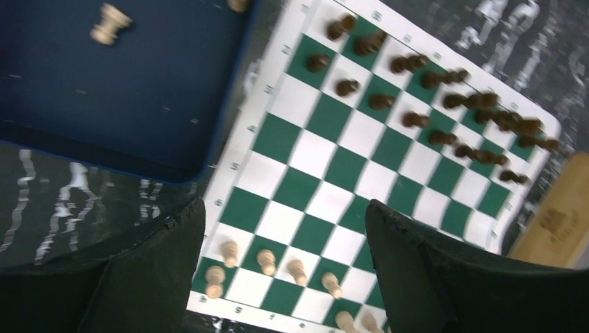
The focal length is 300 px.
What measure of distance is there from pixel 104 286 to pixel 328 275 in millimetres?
271

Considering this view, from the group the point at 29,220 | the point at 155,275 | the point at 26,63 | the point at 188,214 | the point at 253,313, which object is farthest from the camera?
the point at 253,313

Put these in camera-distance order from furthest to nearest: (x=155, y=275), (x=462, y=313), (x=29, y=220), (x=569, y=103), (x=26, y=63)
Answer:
1. (x=569, y=103)
2. (x=29, y=220)
3. (x=26, y=63)
4. (x=155, y=275)
5. (x=462, y=313)

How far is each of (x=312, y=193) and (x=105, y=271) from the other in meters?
0.231

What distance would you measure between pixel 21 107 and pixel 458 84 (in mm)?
382

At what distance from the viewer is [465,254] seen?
0.255 feet

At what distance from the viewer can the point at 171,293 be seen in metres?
0.105

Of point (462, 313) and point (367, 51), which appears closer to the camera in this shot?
point (462, 313)

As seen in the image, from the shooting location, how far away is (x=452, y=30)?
0.287 metres

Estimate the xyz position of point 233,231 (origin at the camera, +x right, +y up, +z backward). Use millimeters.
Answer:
(-52, -58, -282)

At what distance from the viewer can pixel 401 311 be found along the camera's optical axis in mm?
101

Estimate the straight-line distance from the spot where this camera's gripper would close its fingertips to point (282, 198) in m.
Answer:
0.136

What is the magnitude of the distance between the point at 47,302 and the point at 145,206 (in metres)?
0.225

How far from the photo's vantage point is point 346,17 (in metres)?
0.233

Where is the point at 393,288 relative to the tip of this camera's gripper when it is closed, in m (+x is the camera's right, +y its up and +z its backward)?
(0.040, -0.026, 0.040)

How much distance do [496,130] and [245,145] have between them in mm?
269

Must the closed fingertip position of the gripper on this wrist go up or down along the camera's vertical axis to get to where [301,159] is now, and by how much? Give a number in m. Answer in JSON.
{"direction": "up", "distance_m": 0.027}

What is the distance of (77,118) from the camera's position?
9.21 inches

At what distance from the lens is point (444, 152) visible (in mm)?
312

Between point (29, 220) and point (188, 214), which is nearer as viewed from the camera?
point (188, 214)

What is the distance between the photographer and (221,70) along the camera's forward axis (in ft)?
0.817

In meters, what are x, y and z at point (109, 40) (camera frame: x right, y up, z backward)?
(-0.134, 0.096, -0.222)

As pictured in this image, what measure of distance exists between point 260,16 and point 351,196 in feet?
0.604

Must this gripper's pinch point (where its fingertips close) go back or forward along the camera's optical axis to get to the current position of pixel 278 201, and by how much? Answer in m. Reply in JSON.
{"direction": "forward", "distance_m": 0.135}

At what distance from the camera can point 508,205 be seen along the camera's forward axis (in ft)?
1.133

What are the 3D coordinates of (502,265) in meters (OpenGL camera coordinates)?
(0.048, -0.022, -0.067)

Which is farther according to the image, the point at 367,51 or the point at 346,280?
the point at 346,280
